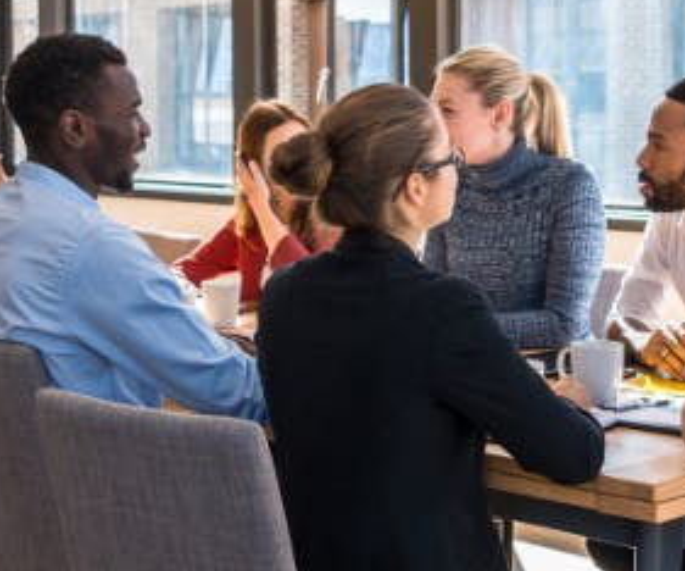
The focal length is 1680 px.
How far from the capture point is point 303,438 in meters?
2.24

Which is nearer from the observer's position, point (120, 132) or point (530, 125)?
point (120, 132)

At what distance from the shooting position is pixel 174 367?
8.55ft

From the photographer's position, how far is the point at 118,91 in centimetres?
282

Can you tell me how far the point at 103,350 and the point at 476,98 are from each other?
1.29 m

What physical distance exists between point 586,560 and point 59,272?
255 cm

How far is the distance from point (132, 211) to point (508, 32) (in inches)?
102

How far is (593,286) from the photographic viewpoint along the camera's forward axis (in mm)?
3590

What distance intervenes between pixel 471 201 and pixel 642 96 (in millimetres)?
3042

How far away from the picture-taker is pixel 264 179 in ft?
13.5

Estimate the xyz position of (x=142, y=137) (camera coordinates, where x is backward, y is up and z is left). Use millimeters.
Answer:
(-2889, 254, 344)

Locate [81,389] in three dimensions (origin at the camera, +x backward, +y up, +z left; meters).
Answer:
(-2.65, -0.16, 0.41)

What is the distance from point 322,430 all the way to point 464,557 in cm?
25

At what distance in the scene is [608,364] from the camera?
2638 millimetres

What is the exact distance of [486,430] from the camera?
86.0 inches

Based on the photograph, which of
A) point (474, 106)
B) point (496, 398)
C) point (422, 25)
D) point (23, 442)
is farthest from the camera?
point (422, 25)

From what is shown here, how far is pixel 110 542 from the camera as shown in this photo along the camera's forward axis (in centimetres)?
204

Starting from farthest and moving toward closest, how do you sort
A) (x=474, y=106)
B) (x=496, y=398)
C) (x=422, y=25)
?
(x=422, y=25) > (x=474, y=106) > (x=496, y=398)

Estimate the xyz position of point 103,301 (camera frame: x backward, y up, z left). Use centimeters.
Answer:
(-261, -2, 37)

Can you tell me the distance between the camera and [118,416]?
6.48 ft

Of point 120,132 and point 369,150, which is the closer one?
point 369,150

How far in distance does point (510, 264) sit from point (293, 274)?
139 centimetres

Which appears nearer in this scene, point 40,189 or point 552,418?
point 552,418
